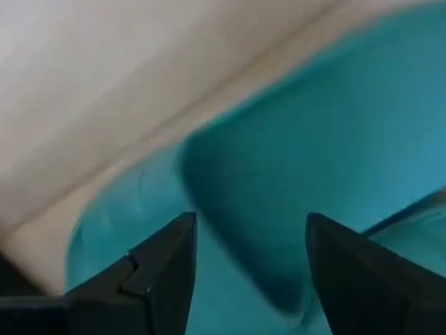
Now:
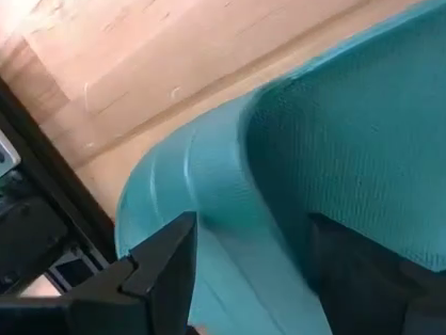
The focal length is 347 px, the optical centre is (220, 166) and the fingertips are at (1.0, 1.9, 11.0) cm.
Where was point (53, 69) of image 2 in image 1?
out of view
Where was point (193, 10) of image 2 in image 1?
[103, 96]
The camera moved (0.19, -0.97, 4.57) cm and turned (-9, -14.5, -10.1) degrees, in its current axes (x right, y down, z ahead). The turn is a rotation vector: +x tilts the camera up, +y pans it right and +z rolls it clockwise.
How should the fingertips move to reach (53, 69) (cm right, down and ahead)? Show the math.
In image 1: out of view, so can't triangulate
Estimated depth ≈ 17.2 cm
Right of the camera = (x - centre x) × depth / focal length = (53 - 220) × 17.2 / 347 = -8.3 cm
Down from the camera = (y - centre y) × depth / focal length = (69 - 166) × 17.2 / 347 = -4.8 cm
Offset = (right, down, depth) - fingertips = (-8.3, -4.8, 17.2) - (1.0, 1.9, 11.0) = (-9.3, -6.7, 6.2) cm
Between the fingers? no
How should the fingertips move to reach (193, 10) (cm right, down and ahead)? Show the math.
In image 1: (103, 96)
Lens distortion: small
Corrected for the turn = (103, 96) rotated by (9, 14.5, 10.1) degrees = (210, 30)
Disparity in y = 30 - 10 = 20 px
Pixels from centre = 30 - 166 = -136 px
Depth = (focal length × move down - pixels from centre × move ahead) / disparity = (347 × (-0.97) - (-136) × 4.57) / 20 = (-336.59 - (-621.52)) / 20 = 284.93 / 20 = 14.2 cm
Right of the camera = (x - centre x) × depth / focal length = (193 - 220) × 14.2 / 347 = -1.1 cm
Down from the camera = (y - centre y) × depth / focal length = (10 - 166) × 14.2 / 347 = -6.4 cm
Offset = (right, down, depth) - fingertips = (-1.1, -6.4, 14.2) - (1.0, 1.9, 11.0) = (-2.1, -8.3, 3.2) cm
Between the fingers? no
